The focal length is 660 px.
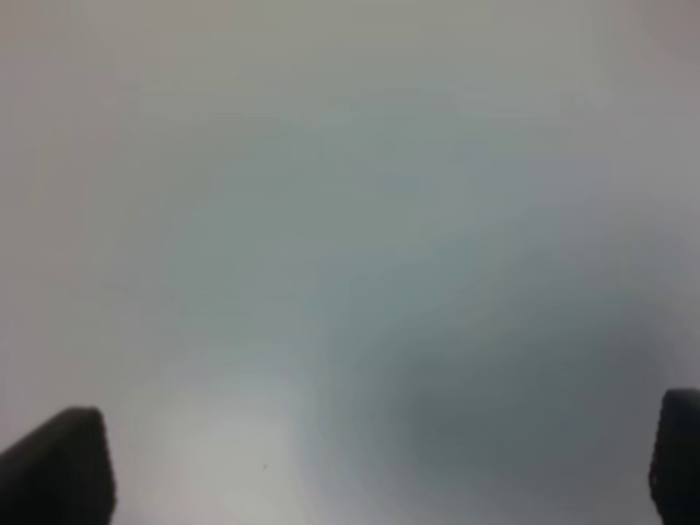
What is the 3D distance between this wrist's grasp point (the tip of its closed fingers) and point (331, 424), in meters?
0.153

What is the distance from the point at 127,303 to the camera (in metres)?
0.283

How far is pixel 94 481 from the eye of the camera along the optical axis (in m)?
0.113

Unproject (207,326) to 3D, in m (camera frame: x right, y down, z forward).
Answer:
(-0.060, 0.025, 0.280)

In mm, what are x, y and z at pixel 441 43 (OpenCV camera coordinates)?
(42, -100, 298)

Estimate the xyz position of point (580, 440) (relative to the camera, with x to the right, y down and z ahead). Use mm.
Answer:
(92, 68, 262)

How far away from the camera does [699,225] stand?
0.906 feet

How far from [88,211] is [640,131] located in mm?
242

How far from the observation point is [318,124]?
0.965ft

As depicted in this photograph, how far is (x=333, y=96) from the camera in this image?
296 mm

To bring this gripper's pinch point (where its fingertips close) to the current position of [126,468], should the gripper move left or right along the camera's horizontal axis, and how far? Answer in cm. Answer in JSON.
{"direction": "left", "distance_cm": 9.5}

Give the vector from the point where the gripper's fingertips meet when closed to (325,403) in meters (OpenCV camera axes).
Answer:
(-0.014, 0.025, 0.151)

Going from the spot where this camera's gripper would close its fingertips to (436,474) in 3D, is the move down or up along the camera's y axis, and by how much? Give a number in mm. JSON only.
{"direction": "down", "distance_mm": 52}

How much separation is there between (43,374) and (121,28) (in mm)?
160

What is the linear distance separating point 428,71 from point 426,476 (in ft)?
0.570

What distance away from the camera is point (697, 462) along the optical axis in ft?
0.345

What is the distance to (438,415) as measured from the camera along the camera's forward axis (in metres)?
0.267

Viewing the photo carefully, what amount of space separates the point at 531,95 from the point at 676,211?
0.256 feet

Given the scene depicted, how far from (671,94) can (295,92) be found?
0.536 feet

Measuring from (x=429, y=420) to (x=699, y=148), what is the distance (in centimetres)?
16.3

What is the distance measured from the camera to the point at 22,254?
29.0 cm

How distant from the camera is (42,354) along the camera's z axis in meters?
0.281
